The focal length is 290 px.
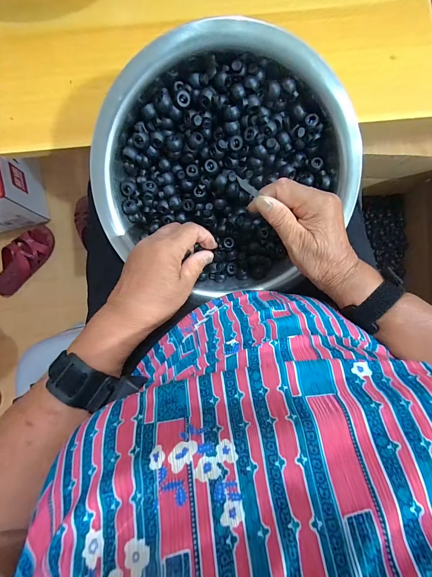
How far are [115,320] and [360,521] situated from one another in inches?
8.95

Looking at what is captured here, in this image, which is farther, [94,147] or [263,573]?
[94,147]

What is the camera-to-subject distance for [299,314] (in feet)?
0.89

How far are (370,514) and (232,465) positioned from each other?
0.215 ft

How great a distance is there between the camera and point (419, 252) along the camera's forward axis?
0.72 meters

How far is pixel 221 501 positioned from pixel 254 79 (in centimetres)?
35.8

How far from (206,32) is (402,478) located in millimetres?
373

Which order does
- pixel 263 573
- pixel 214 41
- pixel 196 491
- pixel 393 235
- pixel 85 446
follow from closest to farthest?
pixel 263 573 < pixel 196 491 < pixel 85 446 < pixel 214 41 < pixel 393 235

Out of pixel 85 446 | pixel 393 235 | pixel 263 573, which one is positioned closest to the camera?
pixel 263 573

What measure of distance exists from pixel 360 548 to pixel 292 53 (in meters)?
0.37

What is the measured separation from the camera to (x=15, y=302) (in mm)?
879

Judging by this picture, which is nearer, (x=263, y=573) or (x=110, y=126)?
(x=263, y=573)

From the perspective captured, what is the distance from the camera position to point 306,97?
306mm

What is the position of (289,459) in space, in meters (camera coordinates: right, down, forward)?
(0.040, 0.092, 0.155)

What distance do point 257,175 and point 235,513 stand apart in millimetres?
328

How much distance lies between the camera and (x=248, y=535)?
5.17 inches

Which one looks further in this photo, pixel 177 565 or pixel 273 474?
pixel 273 474

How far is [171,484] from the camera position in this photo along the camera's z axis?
0.15 metres

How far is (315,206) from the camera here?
268 mm

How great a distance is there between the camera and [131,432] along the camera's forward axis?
0.18 metres

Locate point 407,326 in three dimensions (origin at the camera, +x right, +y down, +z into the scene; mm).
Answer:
(174, 34, 262)

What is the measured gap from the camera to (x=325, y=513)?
13.7 cm

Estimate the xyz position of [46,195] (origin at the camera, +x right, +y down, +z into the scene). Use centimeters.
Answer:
(-51.3, -28.2, 87.0)
